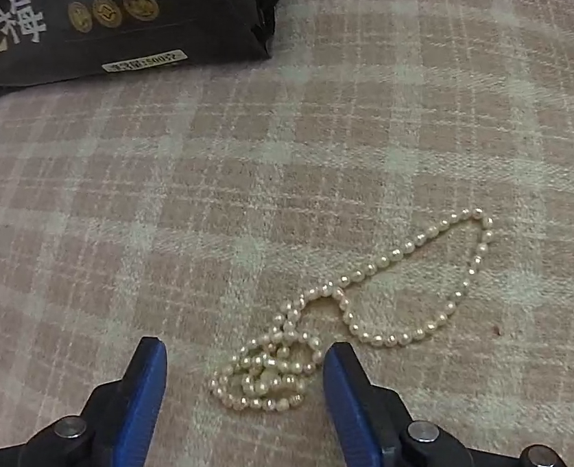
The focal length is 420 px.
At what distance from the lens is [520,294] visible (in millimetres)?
122

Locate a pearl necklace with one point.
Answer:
(345,317)

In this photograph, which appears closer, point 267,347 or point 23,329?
point 267,347

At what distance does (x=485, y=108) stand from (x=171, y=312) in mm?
143

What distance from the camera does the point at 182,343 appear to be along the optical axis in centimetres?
14.4

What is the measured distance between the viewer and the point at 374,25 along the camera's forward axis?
0.563ft

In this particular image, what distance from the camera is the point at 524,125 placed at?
14.0 centimetres

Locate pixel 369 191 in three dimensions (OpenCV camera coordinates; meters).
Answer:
(0.029, -0.015, 0.147)

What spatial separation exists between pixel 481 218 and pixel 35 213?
19.7 cm

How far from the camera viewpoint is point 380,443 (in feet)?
0.250

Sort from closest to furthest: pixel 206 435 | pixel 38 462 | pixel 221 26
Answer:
pixel 38 462 → pixel 206 435 → pixel 221 26

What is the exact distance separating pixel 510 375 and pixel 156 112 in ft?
0.590

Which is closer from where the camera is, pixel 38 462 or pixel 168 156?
pixel 38 462

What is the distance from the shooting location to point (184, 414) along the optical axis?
0.135 meters

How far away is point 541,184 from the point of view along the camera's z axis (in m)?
0.131

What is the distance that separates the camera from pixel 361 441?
0.082 m

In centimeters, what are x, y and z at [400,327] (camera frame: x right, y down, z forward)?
(3.7, 3.0, 12.9)

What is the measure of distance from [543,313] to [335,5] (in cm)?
15.9
